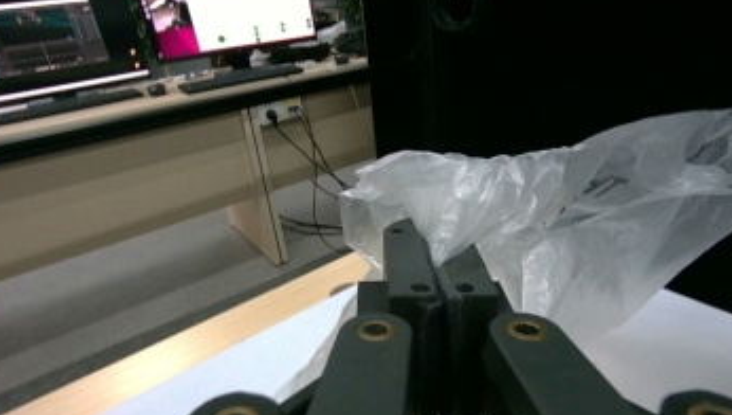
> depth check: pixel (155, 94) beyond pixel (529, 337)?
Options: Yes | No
Yes
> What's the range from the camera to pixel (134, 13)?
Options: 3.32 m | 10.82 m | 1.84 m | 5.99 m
1.84 m
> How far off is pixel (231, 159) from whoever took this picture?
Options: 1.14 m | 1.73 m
1.73 m
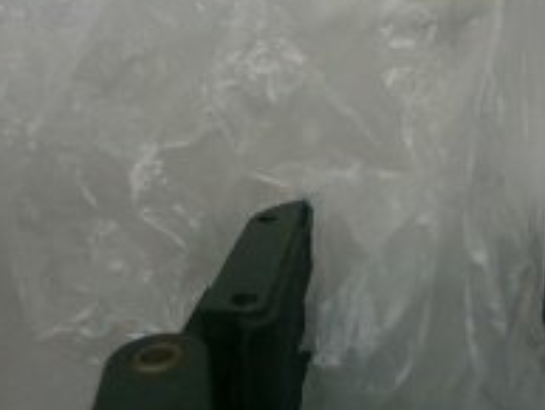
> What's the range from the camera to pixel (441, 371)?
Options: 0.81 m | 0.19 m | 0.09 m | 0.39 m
0.09 m
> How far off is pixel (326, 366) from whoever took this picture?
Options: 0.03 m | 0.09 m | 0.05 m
0.09 m
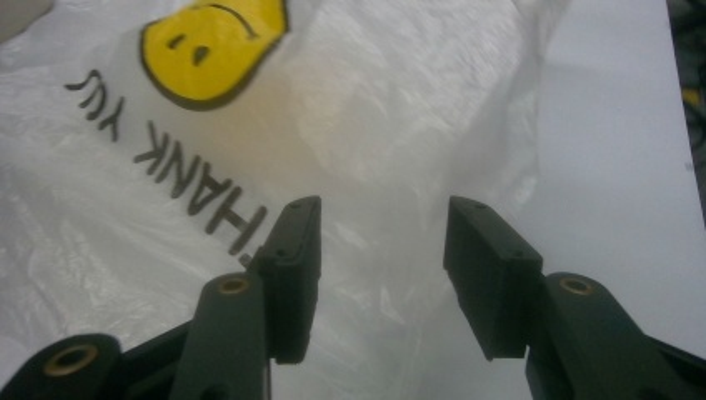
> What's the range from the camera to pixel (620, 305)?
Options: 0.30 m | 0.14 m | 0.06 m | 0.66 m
0.06 m
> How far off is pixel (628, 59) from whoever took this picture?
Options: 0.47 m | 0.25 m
0.25 m
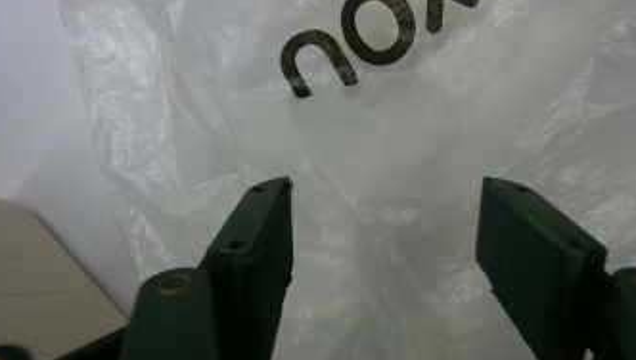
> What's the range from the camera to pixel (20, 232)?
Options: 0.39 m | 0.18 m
0.18 m
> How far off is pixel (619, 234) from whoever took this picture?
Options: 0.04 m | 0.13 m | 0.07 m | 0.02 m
0.13 m
